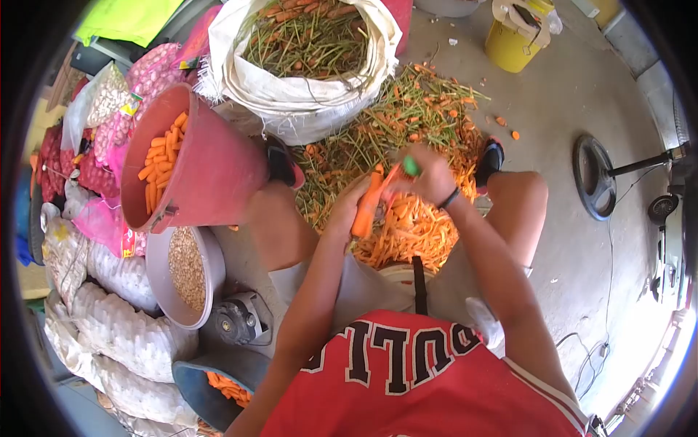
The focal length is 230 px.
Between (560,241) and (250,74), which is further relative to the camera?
(560,241)

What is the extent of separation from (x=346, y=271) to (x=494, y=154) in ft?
2.501

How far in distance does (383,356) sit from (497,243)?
0.819 feet

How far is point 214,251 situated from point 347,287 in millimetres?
734

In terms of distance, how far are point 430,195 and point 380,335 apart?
0.785ft

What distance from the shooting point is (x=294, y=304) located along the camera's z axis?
36.2 cm

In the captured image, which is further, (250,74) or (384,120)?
(384,120)

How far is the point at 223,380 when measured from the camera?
80.4 centimetres

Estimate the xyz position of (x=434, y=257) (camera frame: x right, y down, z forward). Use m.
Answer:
(0.281, 0.119, 0.795)

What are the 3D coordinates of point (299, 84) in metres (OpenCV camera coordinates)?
(-0.120, -0.286, 0.384)

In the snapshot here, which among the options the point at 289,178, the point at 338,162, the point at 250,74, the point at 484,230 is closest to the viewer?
the point at 484,230

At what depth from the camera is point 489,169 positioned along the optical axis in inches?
30.12

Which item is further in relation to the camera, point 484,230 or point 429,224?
point 429,224

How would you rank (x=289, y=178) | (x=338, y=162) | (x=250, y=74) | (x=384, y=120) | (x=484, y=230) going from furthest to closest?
(x=289, y=178)
(x=338, y=162)
(x=384, y=120)
(x=250, y=74)
(x=484, y=230)

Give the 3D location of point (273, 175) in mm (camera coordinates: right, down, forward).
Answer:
(-320, -186, 790)

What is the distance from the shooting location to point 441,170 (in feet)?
1.126

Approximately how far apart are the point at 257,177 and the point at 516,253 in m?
0.807

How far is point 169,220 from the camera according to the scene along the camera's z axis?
429 millimetres

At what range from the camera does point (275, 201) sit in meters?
0.434

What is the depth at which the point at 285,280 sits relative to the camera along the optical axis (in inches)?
16.28

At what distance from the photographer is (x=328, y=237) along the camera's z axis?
0.398 m

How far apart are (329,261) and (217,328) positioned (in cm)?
77.0

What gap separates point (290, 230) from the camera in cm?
42.6
